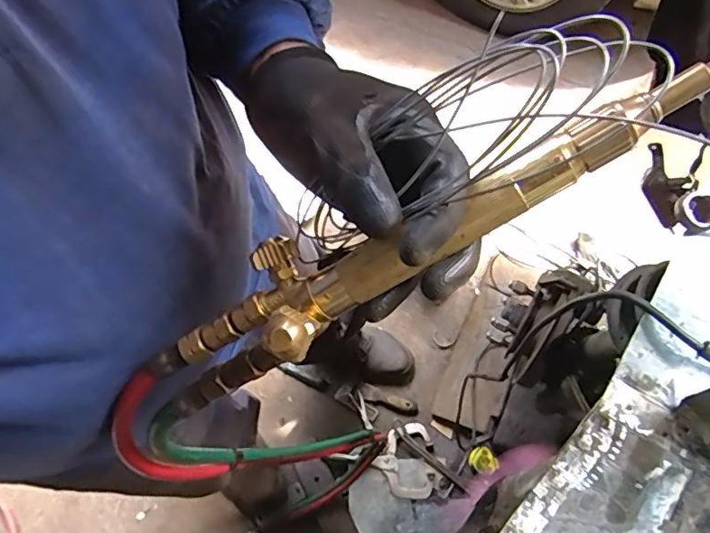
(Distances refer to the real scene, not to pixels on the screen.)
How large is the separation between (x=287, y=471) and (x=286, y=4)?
1152 millimetres

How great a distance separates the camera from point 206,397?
0.316 meters

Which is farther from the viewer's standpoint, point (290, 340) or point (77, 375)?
point (77, 375)

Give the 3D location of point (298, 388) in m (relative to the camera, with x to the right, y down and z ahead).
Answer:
(-0.133, 0.302, 1.362)

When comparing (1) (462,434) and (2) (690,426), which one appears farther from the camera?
(1) (462,434)

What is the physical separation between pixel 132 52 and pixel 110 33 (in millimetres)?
14

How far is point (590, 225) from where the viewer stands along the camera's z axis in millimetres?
1439

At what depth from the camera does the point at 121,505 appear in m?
1.313

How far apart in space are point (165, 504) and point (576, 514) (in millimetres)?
1189

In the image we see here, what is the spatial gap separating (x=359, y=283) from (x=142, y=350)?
5.57 inches

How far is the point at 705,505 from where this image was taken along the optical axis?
33.1 centimetres

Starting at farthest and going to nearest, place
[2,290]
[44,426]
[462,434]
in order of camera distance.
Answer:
[462,434], [44,426], [2,290]

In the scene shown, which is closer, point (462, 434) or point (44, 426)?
point (44, 426)

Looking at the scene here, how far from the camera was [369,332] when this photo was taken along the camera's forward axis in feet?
4.416

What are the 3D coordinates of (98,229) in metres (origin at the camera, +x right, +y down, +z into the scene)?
(-0.122, -0.018, 0.272)

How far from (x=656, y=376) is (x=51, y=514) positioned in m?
1.391

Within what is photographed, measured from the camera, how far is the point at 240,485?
1.237 m

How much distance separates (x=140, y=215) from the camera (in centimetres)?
28.2

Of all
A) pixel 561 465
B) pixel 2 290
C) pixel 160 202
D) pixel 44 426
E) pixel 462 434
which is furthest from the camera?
pixel 462 434

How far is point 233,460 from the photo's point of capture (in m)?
0.596

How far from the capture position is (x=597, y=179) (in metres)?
1.343

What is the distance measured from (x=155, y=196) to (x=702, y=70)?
27.1 cm

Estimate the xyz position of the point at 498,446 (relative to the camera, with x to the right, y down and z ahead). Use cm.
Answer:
(34.3, 42.5, 123.4)
